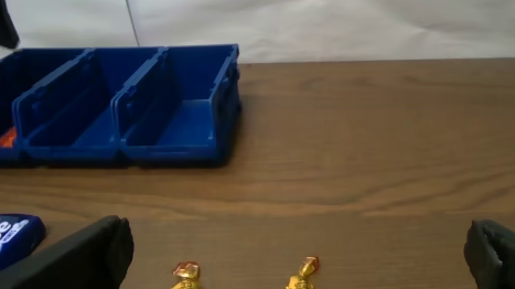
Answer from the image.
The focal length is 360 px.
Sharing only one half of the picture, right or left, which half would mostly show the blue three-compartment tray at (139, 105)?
left
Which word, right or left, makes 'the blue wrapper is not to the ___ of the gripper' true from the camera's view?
right
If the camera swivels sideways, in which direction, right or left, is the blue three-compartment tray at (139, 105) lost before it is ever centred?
right
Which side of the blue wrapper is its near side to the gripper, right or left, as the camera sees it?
right
